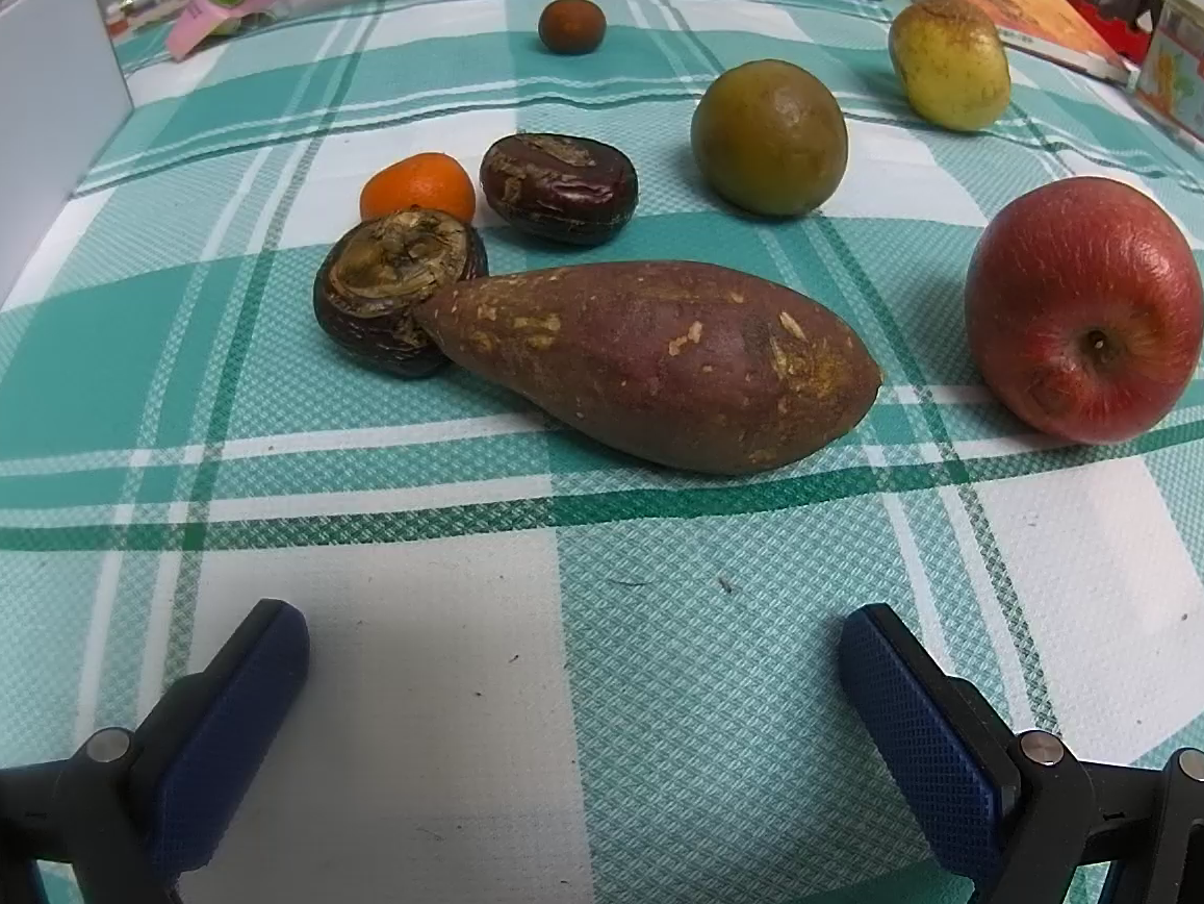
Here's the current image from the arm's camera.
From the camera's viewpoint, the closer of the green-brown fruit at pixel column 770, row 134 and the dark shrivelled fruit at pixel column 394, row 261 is the dark shrivelled fruit.
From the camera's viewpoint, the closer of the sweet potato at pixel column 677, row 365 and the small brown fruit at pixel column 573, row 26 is the sweet potato.
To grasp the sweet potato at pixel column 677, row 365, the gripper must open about 3.6 cm.
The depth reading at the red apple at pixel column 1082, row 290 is 10.3 cm.
